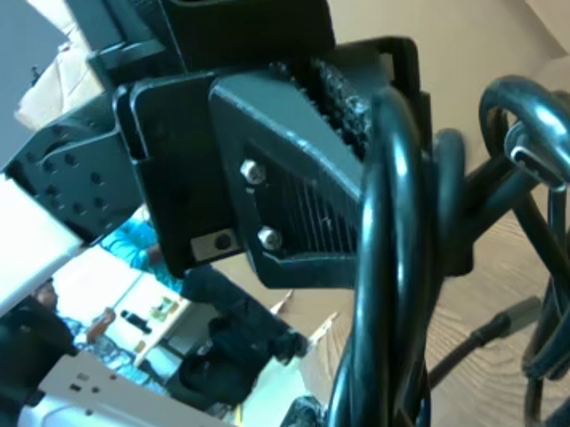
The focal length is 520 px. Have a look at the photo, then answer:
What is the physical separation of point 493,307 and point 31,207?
1.681 ft

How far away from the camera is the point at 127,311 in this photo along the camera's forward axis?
3.587m

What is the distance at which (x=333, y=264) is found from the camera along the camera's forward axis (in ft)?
0.437

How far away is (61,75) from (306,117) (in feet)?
3.027

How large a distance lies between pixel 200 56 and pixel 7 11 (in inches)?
153.05

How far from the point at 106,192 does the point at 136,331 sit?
3540 mm

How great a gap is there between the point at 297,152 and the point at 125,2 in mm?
129

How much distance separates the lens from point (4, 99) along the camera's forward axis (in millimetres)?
3533

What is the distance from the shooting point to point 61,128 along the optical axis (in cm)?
26.8

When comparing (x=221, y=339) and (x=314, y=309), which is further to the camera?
(x=221, y=339)

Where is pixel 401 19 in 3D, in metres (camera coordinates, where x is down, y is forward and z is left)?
(-0.363, 0.970, -0.220)

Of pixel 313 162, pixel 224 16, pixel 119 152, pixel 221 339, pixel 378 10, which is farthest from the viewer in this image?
pixel 221 339

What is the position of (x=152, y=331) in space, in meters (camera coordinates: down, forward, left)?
(0.793, 3.602, 0.857)

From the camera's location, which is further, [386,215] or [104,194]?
[104,194]

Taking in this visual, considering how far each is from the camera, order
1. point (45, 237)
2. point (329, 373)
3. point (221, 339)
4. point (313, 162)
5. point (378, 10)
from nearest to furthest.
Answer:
point (313, 162), point (45, 237), point (329, 373), point (378, 10), point (221, 339)

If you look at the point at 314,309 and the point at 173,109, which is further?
the point at 314,309

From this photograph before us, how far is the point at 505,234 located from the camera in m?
0.700

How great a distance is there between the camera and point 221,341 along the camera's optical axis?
3380 mm

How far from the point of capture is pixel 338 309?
1.001m

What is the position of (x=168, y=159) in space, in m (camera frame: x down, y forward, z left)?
(-0.015, 0.156, 0.032)

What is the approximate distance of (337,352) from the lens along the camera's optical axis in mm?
888

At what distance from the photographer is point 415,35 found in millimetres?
974

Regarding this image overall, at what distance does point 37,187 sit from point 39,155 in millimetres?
21
